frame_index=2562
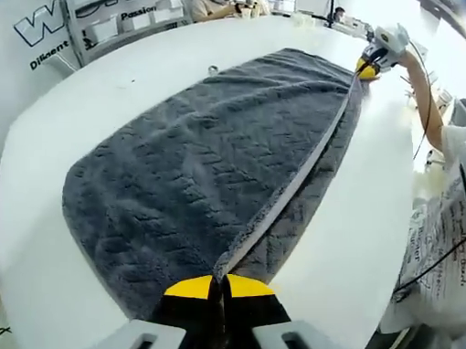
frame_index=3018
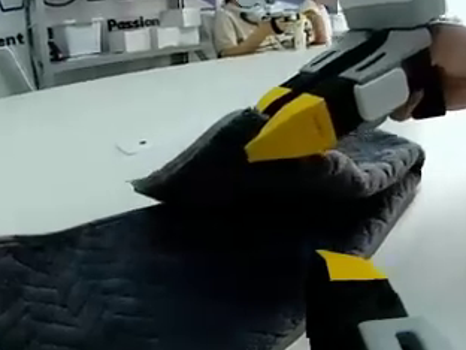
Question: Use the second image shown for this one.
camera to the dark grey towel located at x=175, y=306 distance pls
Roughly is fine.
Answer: 18 cm

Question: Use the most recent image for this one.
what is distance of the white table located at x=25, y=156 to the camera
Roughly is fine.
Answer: 39 cm

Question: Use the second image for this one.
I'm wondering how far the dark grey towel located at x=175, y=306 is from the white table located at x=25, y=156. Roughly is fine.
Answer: 35 cm

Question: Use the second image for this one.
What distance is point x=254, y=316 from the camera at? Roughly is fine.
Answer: 18 cm

